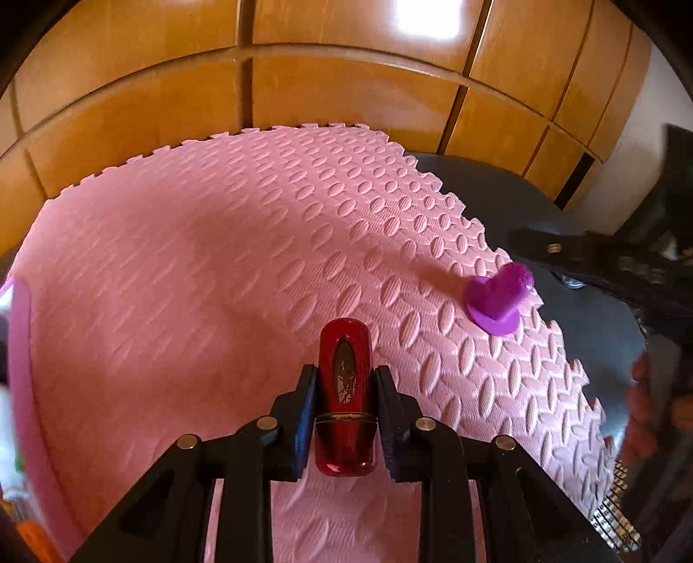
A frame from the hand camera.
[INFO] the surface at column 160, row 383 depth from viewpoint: 0.12 m
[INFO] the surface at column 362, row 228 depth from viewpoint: 0.22 m
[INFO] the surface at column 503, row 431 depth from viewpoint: 0.13 m
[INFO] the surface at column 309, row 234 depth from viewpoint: 0.20 m
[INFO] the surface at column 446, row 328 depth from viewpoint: 0.17 m
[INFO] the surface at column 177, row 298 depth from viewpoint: 0.15 m
